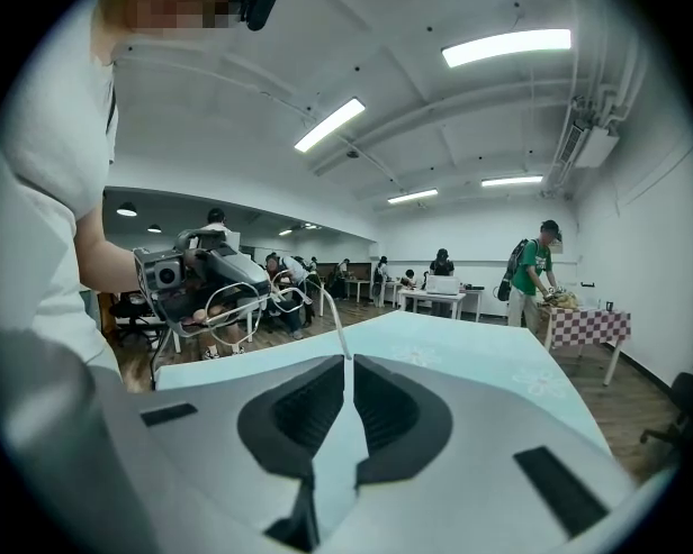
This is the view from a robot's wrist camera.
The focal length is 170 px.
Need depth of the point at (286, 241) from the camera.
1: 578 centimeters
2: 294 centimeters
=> 1
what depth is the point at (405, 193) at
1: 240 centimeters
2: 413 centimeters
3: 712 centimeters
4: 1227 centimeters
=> 2
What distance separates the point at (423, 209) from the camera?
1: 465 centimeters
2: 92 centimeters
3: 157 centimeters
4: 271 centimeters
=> 1
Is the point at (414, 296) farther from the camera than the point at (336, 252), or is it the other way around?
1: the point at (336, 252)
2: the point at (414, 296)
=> 1
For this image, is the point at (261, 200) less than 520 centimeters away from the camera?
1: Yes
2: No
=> 1
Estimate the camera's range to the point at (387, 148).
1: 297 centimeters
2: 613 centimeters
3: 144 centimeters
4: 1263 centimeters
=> 1
